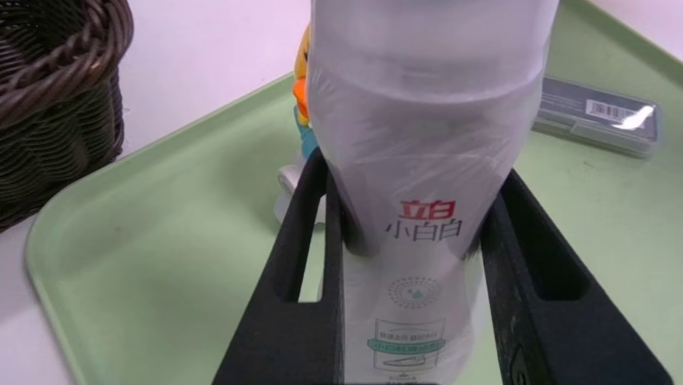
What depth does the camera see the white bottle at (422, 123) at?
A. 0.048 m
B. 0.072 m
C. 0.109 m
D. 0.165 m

C

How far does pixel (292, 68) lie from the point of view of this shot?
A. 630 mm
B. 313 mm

B

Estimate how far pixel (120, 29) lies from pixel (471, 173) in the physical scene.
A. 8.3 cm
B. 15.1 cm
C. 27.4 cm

B

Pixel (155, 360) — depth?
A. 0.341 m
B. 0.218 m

B

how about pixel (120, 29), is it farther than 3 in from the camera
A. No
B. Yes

B

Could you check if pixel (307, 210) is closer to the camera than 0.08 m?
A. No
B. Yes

A

